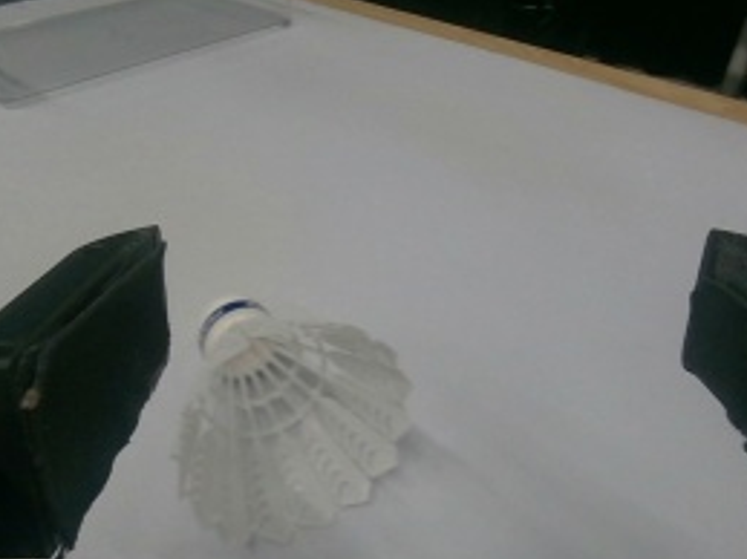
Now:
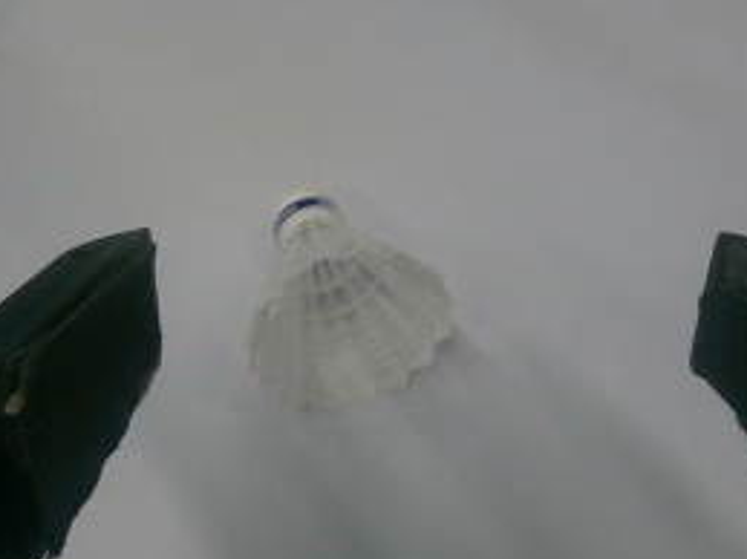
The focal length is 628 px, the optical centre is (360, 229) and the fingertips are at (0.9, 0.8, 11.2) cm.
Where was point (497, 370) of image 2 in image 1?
[465, 465]
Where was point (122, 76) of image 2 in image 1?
[24, 213]
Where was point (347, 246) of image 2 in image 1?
[286, 324]
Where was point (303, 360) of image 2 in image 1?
[244, 485]
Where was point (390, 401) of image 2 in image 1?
[352, 519]
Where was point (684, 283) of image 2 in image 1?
[639, 352]
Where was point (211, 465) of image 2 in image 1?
out of view
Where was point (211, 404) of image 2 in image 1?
[134, 555]
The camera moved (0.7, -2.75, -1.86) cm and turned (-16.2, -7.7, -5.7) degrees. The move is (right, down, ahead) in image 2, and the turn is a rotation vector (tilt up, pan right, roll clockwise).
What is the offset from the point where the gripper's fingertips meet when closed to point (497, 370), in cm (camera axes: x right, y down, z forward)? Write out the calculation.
In image 1: (465, 465)
Lens distortion: small
Without the rotation = (465, 465) rotated by (16.2, 7.7, 5.7) degrees = (530, 294)
Shift in y = 294 - 370 = -76 px
Pixels from centre = 294 - 229 = 65 px
Depth = (focal length * move down - pixels from centre * move ahead) / shift = (628 * (-2.75) - 65 * (-1.86)) / (-76) = (-1727 - (-120.9)) / (-76) = -1606.1 / (-76) = 21.1 cm
Right of the camera = (x - centre x) * depth / focal length = (497 - 360) * 21.1 / 628 = 4.6 cm
Down from the camera = (y - centre y) * depth / focal length = (370 - 229) * 21.1 / 628 = 4.7 cm
Offset = (right, down, depth) - fingertips = (4.6, 4.7, 21.1) - (0.9, 0.8, 11.2) = (3.7, 3.9, 9.9) cm
Between the fingers? no
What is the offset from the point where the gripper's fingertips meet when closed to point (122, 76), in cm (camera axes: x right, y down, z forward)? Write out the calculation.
In image 1: (24, 213)
Lens distortion: small
Without the rotation = (24, 213) rotated by (16.2, 7.7, 5.7) degrees = (123, 6)
Shift in y = 6 - 76 = -70 px
Pixels from centre = 6 - 229 = -223 px
Depth = (focal length * move down - pixels from centre * move ahead) / shift = (628 * (-2.75) - (-223) * (-1.86)) / (-70) = (-1727 - 414.78) / (-70) = -2141.78 / (-70) = 30.6 cm
Right of the camera = (x - centre x) * depth / focal length = (122 - 360) * 30.6 / 628 = -11.6 cm
Down from the camera = (y - centre y) * depth / focal length = (76 - 229) * 30.6 / 628 = -7.5 cm
Offset = (right, down, depth) - fingertips = (-11.6, -7.5, 30.6) - (0.9, 0.8, 11.2) = (-12.5, -8.3, 19.4) cm
Between the fingers? no
